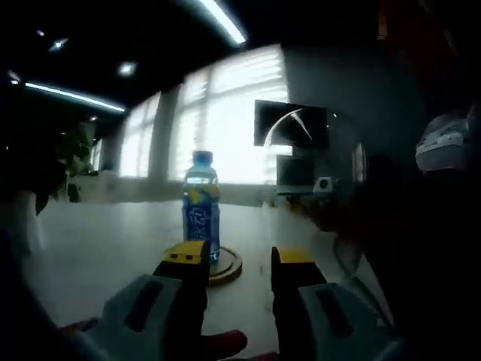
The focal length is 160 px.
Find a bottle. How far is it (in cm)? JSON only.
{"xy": [201, 197], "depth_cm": 25.6}
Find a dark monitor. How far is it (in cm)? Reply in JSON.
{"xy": [269, 116], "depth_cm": 114.8}
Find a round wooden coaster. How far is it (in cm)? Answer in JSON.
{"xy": [228, 268], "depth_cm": 25.0}
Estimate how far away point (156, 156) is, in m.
2.378
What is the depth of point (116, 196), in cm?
207.1
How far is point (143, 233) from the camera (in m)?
0.392
